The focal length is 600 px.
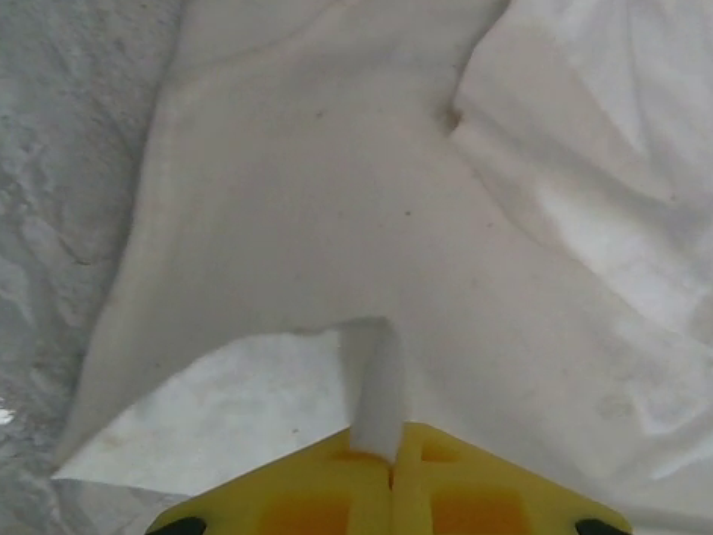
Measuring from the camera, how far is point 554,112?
0.252 metres

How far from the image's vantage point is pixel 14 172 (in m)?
0.193

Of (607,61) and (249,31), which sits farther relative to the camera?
(607,61)

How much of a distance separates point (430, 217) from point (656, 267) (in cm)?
11.9

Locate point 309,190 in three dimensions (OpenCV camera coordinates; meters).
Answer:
(-0.018, -0.029, 0.225)

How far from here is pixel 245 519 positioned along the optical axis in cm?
6.6

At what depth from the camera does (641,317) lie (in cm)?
29.0

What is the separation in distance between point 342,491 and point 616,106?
0.246 meters

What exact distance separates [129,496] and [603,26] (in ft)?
0.888

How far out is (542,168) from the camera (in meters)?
0.255

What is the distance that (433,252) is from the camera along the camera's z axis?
0.809 feet

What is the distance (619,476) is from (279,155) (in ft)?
0.780

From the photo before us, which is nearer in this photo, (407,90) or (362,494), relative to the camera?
(362,494)

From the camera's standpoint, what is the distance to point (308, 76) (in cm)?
21.6

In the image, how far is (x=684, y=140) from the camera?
27.8 centimetres

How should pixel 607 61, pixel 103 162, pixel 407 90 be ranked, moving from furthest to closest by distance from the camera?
pixel 607 61 → pixel 407 90 → pixel 103 162

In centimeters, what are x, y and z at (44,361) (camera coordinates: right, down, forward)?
(-10.6, 3.2, 20.7)
